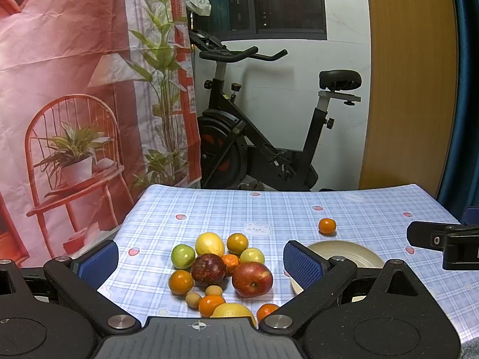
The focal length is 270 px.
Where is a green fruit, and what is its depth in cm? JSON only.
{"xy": [183, 256], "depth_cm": 42.9}
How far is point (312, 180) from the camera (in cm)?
119.4
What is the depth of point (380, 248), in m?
0.428
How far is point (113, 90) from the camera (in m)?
0.868
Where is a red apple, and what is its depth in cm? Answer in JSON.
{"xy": [252, 279], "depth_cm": 35.3}
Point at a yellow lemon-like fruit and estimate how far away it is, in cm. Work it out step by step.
Pixel: (210, 243)
Edges: (195, 242), (224, 245)
Size in pixels = √((224 - 195)² + (245 - 242)²) = 29 px
True size ≈ 4.9 cm
Depth = focal length × true size / size in pixels = 270 × 4.9 / 29 = 45.6 cm
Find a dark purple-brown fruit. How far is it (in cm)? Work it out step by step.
Pixel: (209, 269)
Edges: (190, 273), (226, 266)
Size in pixels = √((226 - 190)² + (273 - 266)²) = 37 px
True size ≈ 5.4 cm
Depth = focal length × true size / size in pixels = 270 × 5.4 / 37 = 39.4 cm
